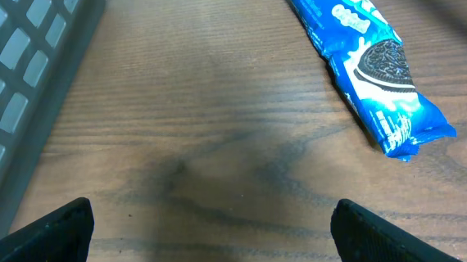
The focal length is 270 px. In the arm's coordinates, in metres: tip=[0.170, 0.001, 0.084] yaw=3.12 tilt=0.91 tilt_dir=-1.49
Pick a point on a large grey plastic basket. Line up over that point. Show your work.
Large grey plastic basket: pixel (23, 15)
Spot straight below the gripper: (225, 228)
Offset right in the image ≈ -0.123 m
Offset up in the image ≈ 0.121 m
Image right, in the arm's axes = (cos(yaw), sin(yaw)) = (cos(3.12), sin(3.12)) = (-1.000, 0.022)
Image up, in the arm's axes = (-sin(yaw), cos(yaw)) = (-0.022, -1.000)
Move = offset right × image right + offset up × image up = -0.123 × (-1.000, 0.022) + 0.121 × (-0.022, -1.000) = (0.120, -0.124) m
Goal = tip + move = (0.170, 0.001) + (0.120, -0.124) = (0.290, -0.123) m
Distance to move = √(0.120² + (-0.124)²) = 0.173 m
Lined up before moving (within 0.02 m)? 0.173 ≥ 0.02, so no
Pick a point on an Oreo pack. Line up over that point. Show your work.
Oreo pack: pixel (356, 40)
Spot straight below the gripper: (225, 228)
Offset right in the image ≈ 0.100 m
Offset up in the image ≈ 0.127 m
Image right, in the arm's axes = (cos(yaw), sin(yaw)) = (cos(3.12), sin(3.12)) = (-1.000, 0.022)
Image up, in the arm's axes = (-sin(yaw), cos(yaw)) = (-0.022, -1.000)
Move = offset right × image right + offset up × image up = 0.100 × (-1.000, 0.022) + 0.127 × (-0.022, -1.000) = (-0.103, -0.125) m
Goal = tip + move = (0.170, 0.001) + (-0.103, -0.125) = (0.067, -0.124) m
Distance to move = √((-0.103)² + (-0.125)²) = 0.162 m
Lined up before moving (within 0.02 m)? 0.162 ≥ 0.02, so no
